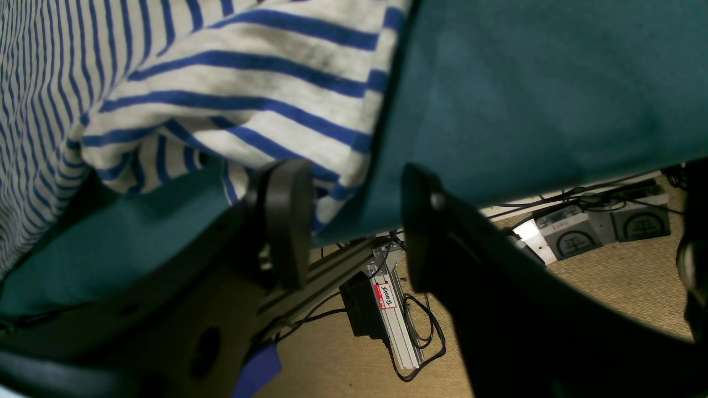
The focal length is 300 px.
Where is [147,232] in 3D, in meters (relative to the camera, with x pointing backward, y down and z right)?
(-0.196, 0.021, -0.134)

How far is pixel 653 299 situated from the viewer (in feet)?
2.162

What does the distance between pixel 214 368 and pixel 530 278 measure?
7.2 centimetres

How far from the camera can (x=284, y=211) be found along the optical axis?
0.270 ft

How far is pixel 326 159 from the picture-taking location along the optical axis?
0.119m

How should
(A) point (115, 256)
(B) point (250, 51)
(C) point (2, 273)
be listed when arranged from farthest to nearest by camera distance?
(C) point (2, 273)
(A) point (115, 256)
(B) point (250, 51)

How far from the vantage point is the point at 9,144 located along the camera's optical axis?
0.250 meters

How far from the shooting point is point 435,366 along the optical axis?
0.914 meters

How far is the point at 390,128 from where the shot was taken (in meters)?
0.118

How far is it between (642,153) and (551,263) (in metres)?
0.771

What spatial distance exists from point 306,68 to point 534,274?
10.3cm

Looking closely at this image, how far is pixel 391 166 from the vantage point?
119 mm

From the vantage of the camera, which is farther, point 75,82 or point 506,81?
point 75,82

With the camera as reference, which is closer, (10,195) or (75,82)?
(75,82)

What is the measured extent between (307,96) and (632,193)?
795 mm

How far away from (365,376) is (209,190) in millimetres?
1054

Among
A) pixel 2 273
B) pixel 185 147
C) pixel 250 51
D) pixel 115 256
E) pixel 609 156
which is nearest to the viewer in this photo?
pixel 609 156

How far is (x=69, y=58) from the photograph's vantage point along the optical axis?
20.0cm

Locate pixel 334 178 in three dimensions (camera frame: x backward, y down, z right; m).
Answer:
(-0.119, -0.008, -0.008)

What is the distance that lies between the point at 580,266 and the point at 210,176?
835mm

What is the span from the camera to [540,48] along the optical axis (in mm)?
95

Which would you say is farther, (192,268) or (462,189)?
(462,189)

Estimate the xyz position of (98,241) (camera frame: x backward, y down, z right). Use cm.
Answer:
(-22.4, 3.2, -19.1)
